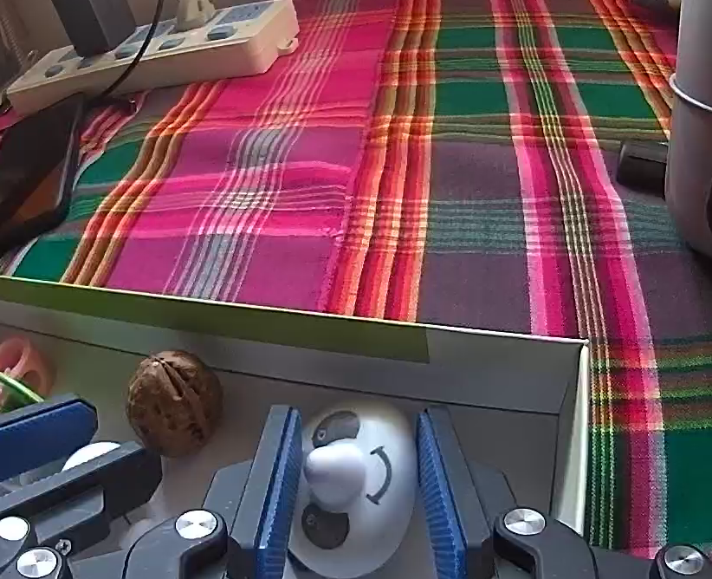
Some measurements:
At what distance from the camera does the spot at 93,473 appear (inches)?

about 4.5 in

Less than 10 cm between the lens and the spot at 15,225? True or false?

false

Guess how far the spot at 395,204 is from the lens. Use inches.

about 8.1 in

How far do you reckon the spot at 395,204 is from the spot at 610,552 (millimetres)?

about 155 mm

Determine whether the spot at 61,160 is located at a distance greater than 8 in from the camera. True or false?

true

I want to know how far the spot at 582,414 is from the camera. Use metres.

about 0.099 m

